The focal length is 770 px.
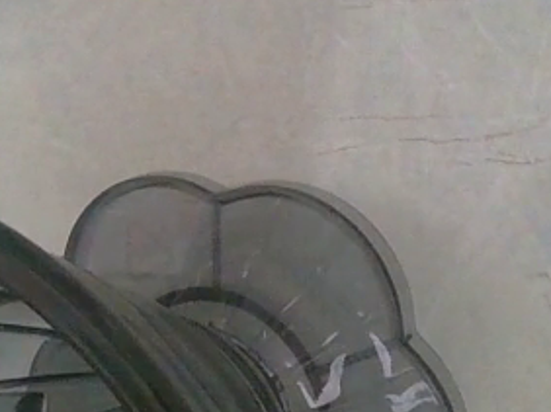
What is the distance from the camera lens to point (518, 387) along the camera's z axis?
16.1 centimetres

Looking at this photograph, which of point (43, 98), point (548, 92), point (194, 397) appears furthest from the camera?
point (43, 98)

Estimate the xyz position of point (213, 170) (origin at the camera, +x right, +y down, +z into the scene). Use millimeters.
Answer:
(-15, -8, 188)

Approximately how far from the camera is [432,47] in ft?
0.561

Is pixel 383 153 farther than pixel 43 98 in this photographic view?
No

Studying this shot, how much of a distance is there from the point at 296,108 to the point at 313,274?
41 mm

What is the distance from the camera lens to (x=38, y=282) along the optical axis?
7.0 cm

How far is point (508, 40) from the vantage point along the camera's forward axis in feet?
0.542

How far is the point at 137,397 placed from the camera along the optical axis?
6.6 centimetres

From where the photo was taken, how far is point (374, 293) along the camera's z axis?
16.6 centimetres

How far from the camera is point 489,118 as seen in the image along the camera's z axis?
0.545 feet

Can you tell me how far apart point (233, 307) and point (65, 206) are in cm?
6.5

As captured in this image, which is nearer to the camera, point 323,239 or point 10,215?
point 323,239

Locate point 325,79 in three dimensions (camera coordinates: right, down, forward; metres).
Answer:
(0.011, -0.029, 0.179)

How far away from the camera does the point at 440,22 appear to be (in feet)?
0.559

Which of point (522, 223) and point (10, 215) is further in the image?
point (10, 215)

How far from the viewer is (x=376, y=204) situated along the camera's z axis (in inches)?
6.83

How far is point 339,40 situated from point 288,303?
2.42 inches

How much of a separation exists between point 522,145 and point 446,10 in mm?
34

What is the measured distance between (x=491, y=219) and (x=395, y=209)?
21 millimetres

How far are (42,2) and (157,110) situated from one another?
0.152 feet

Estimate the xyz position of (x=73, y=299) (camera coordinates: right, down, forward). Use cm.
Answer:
(-1.8, 0.9, 6.9)

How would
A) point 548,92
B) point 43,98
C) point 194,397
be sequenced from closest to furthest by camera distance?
point 194,397 → point 548,92 → point 43,98
